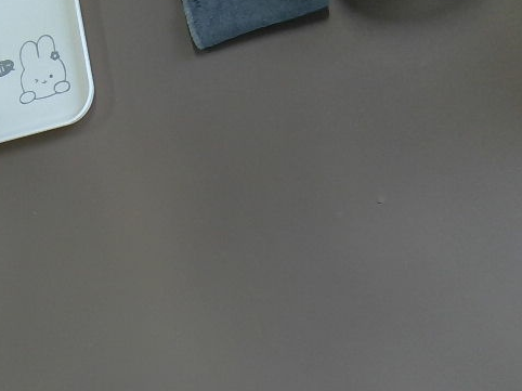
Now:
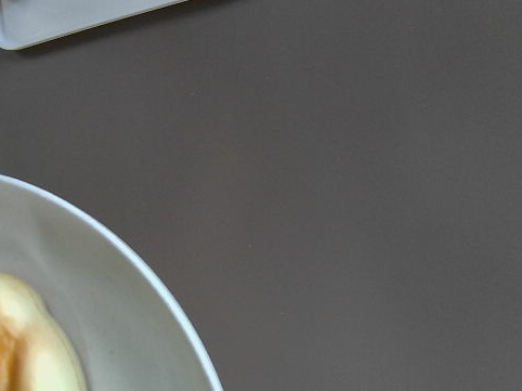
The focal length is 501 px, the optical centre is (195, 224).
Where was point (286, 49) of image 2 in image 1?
[106, 177]
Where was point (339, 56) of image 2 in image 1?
[147, 184]
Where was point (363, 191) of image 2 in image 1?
[173, 295]
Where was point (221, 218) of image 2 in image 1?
[63, 321]
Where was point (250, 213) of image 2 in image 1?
[86, 316]
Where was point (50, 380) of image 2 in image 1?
out of view
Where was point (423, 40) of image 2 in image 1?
[208, 172]
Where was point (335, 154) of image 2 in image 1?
[149, 264]
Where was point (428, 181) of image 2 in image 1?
[221, 286]
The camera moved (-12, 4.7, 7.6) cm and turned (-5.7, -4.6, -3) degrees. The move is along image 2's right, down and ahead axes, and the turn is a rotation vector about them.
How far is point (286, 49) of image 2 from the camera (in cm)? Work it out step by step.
Same point in image 1: (106, 177)
Lens distortion: small
Without the rotation = (106, 177) rotated by (5.7, 4.6, 3) degrees = (150, 123)
Shift in x = 150 - 286 = -136 px
Pixels from centre = 150 - 195 = -45 px
Depth = (focal length · move right - pixels from centre · move ahead) / shift = (501 · (-12) - (-45) · 7.6) / (-136) = (-6012 - (-342)) / (-136) = -5670 / (-136) = 41.7 cm
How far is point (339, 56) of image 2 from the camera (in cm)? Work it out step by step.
Same point in image 1: (147, 184)
Lens distortion: small
Without the rotation = (147, 184) rotated by (5.7, 4.6, 3) degrees = (191, 132)
Shift in x = 191 - 339 = -148 px
Pixels from centre = 191 - 195 = -4 px
Depth = (focal length · move right - pixels from centre · move ahead) / shift = (501 · (-12) - (-4) · 7.6) / (-148) = (-6012 - (-30.4)) / (-148) = -5981.6 / (-148) = 40.4 cm
